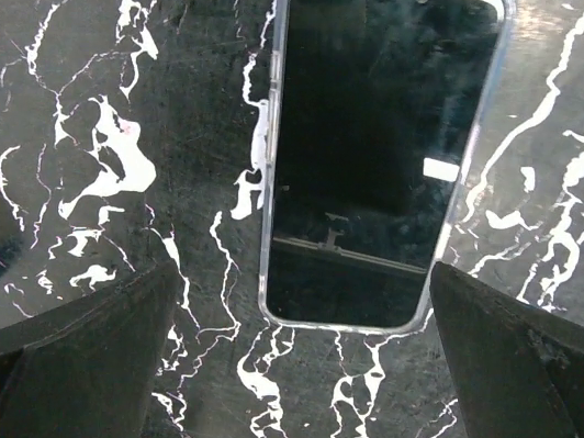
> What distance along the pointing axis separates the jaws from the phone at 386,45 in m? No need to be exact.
0.06
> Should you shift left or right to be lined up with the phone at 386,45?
right
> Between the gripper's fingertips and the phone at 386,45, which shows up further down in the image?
the gripper's fingertips
